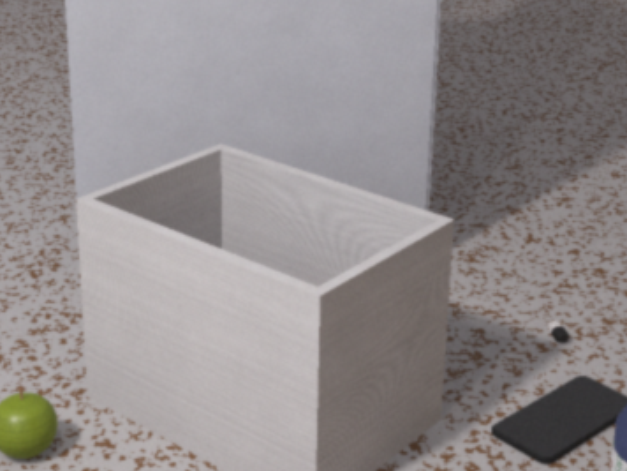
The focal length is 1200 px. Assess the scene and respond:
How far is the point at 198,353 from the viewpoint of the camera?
110.8 cm

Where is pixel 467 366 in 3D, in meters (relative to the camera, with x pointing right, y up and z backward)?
(0.168, -0.141, -1.311)

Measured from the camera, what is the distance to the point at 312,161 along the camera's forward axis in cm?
144.4

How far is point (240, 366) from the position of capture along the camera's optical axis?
1076 millimetres

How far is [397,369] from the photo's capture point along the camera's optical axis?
1.12 meters

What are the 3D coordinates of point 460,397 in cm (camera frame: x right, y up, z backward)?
(15.3, -16.8, -125.4)

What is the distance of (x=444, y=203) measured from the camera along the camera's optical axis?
67.33 inches

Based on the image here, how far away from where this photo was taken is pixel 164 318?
1.12 meters

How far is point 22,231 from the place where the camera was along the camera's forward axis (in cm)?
160.3

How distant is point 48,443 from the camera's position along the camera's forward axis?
3.742 feet
